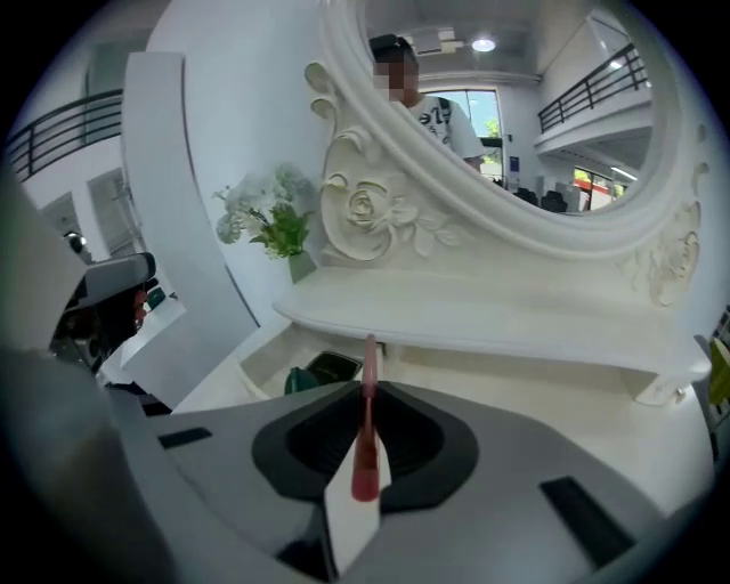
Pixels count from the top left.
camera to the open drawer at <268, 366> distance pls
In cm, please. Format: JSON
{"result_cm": 20.7}
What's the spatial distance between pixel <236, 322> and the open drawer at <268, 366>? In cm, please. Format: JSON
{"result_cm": 68.4}
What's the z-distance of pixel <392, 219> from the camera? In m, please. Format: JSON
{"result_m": 0.217}
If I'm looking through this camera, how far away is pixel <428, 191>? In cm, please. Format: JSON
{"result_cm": 18.0}
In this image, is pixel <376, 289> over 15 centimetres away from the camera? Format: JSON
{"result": true}
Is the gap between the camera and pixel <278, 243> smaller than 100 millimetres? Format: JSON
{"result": false}
